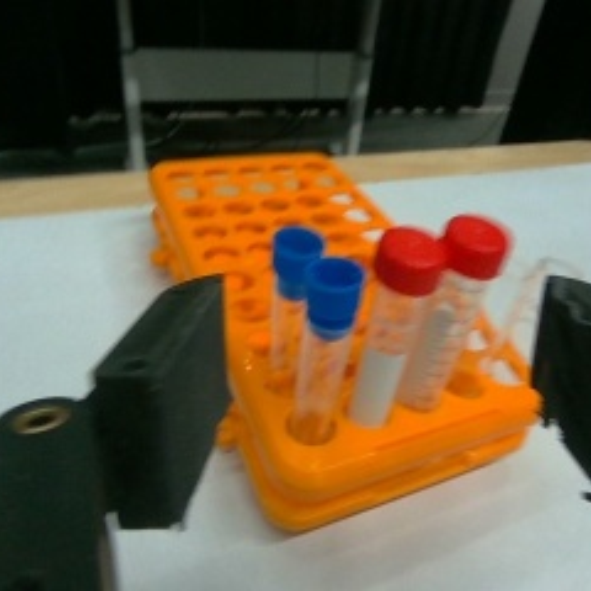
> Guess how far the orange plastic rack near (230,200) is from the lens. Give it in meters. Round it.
0.31 m.
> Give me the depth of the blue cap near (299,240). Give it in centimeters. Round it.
16 cm.
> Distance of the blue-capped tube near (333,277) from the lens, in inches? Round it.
6 in.
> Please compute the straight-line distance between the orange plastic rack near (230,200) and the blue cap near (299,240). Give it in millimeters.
163 mm.
